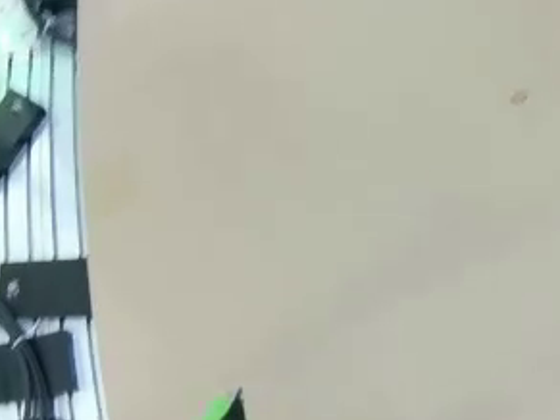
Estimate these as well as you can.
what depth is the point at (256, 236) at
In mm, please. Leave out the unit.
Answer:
497
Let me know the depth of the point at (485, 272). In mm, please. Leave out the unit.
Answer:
455
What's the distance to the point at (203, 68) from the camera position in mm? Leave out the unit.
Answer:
557
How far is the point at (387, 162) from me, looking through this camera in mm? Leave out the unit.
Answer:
497
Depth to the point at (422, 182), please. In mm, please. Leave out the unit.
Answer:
487
